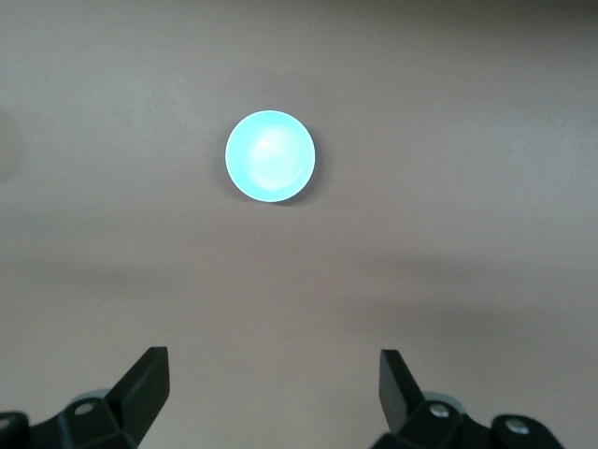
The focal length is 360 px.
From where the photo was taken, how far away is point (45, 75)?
0.52 metres

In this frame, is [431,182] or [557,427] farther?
[557,427]

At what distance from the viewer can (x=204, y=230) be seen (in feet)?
1.79

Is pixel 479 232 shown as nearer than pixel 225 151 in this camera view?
No

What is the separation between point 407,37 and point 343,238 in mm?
296

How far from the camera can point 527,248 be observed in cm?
53.7

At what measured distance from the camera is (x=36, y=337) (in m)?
0.57

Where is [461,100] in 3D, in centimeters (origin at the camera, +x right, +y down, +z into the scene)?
(22.7, -17.8, 51.0)

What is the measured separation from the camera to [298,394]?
1.894ft

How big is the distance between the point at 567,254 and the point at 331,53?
458 mm

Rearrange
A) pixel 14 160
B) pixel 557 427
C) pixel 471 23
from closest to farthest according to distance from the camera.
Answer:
pixel 471 23
pixel 14 160
pixel 557 427

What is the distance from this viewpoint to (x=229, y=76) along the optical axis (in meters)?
0.51

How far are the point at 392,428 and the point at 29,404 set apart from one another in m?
0.70

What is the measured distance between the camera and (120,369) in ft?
1.90

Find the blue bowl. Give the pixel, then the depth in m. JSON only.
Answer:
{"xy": [271, 155], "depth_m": 0.518}

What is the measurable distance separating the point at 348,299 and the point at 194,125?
1.130ft

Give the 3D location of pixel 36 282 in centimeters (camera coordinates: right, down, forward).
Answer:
(-41.5, 8.9, 56.2)

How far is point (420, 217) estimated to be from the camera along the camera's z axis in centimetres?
53.4
